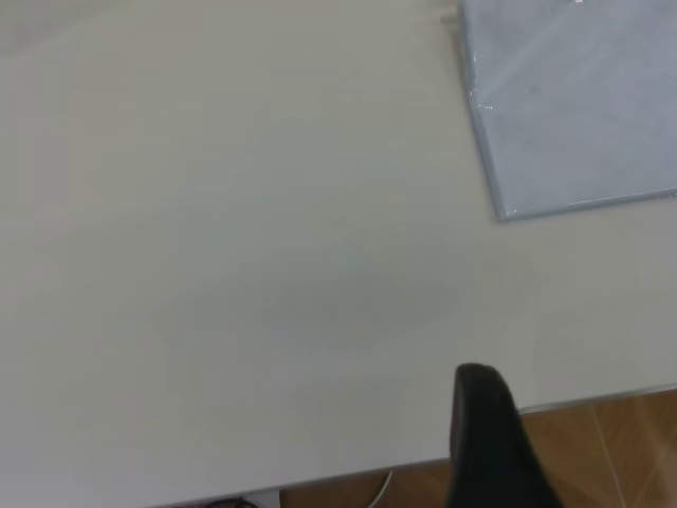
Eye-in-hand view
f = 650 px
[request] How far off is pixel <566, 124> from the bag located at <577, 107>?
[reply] 2.0 cm.
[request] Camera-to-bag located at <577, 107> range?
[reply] 56.1 cm.
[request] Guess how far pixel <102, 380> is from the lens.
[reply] 49.7 cm.
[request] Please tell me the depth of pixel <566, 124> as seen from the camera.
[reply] 55.5 cm.
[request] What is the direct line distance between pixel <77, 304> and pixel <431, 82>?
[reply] 35.9 cm.
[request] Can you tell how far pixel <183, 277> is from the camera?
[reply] 52.8 cm.
